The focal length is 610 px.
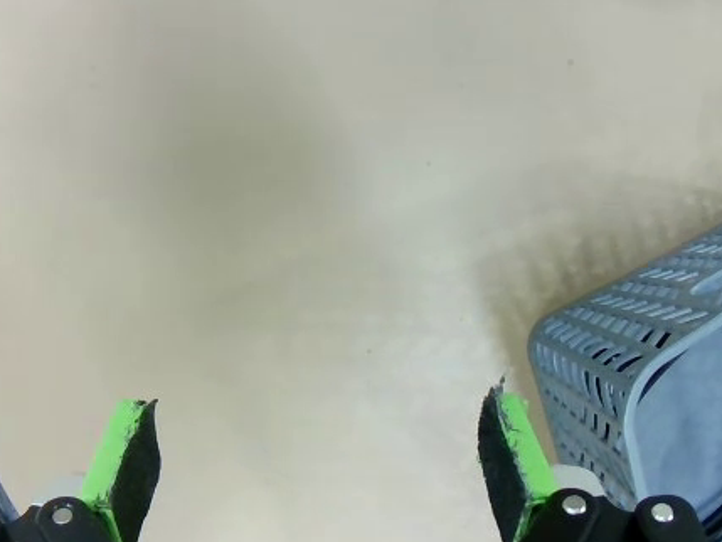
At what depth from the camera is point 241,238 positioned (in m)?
0.298

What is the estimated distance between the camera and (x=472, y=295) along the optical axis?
314 millimetres

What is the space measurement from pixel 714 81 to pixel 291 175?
0.858ft

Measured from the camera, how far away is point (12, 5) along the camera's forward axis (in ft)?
0.890

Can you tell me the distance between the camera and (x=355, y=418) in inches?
12.38

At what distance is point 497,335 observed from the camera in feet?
1.042

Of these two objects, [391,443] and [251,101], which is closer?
[251,101]

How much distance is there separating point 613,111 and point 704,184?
76 millimetres

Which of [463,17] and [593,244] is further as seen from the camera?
[593,244]

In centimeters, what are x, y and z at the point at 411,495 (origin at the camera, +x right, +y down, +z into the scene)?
(2.9, 12.5, 32.3)

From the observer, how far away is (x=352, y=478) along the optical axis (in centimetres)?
31.8

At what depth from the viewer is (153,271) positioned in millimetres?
295

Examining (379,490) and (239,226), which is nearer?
(239,226)

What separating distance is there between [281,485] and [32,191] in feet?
0.676

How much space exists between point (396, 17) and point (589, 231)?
0.154 meters

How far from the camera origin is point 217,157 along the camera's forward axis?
293 millimetres

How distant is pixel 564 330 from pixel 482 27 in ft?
0.529

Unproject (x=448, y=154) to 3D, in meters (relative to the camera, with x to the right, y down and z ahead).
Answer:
(0.045, -0.059, 0.305)

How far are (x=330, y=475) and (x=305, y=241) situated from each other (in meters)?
0.127

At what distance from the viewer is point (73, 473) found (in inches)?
11.86

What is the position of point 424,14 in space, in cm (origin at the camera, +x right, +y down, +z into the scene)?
(3.5, -13.3, 29.6)
